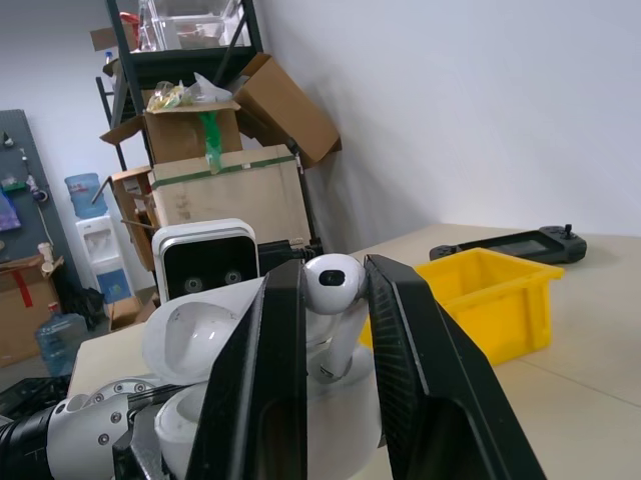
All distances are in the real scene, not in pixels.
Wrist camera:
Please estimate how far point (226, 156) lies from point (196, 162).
Roughly 8.4 cm.
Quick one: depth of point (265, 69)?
Roughly 114.1 cm.
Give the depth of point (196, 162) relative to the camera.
Roughly 107.5 cm.
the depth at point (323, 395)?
Roughly 9.9 cm.
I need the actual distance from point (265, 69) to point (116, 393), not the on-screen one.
Roughly 108.2 cm.
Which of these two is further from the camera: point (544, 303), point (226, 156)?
Point (226, 156).
